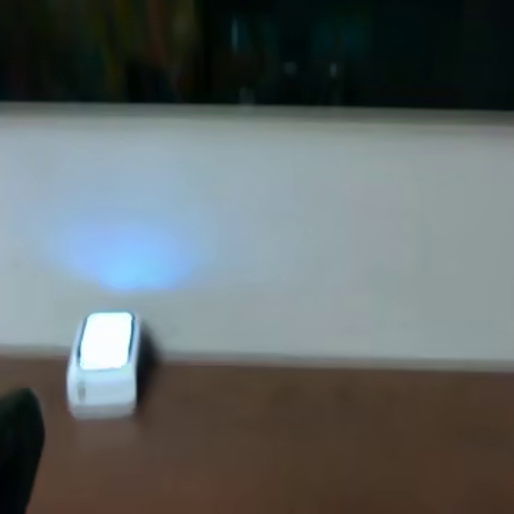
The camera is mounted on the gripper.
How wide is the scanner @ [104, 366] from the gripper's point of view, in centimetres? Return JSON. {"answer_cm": 8.8}
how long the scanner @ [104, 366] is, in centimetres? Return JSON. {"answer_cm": 14.7}
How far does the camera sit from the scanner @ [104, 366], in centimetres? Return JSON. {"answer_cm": 60.0}
